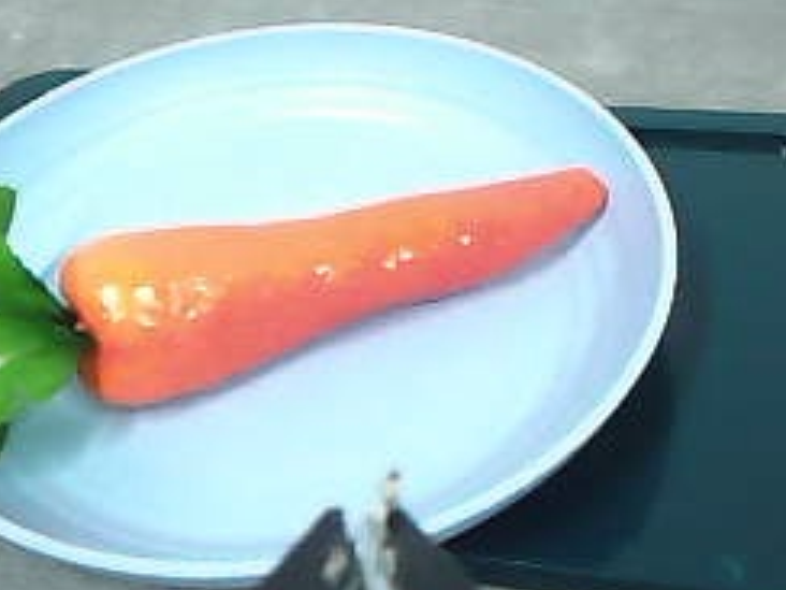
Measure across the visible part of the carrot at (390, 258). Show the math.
Physical size ~ 13.6 cm
Endpoints: (85, 330), (606, 208)
Size in pixels = sqrt((606 - 85)**2 + (330 - 208)**2) = 535 px
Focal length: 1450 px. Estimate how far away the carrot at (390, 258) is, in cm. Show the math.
Depth = focal length * physical size / size in pixels = 1450 * 13.6 / 535 = 36.9 cm
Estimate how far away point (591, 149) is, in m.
0.382
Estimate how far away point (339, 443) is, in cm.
34.2
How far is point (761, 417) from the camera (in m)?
0.340
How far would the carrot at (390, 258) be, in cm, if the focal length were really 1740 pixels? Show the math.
Depth = focal length * physical size / size in pixels = 1740 * 13.6 / 535 = 44.2 cm
